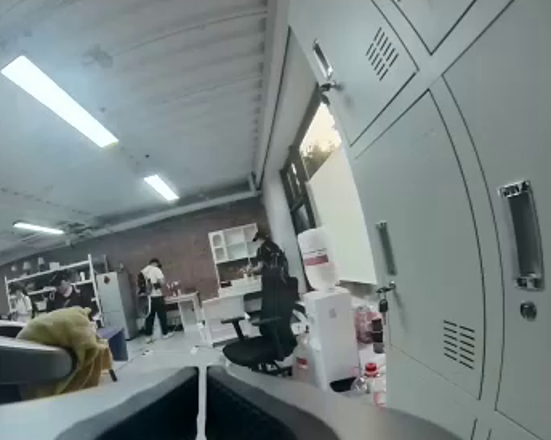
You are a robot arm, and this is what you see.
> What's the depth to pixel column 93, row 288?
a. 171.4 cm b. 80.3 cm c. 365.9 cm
c
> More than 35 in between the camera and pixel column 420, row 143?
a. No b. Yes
a
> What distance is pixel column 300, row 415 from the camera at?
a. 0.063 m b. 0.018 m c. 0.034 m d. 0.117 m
a
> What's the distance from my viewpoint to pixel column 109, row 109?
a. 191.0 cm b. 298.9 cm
a
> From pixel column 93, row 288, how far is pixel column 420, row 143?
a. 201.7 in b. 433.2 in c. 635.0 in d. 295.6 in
a
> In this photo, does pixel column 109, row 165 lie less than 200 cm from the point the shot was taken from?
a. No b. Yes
a
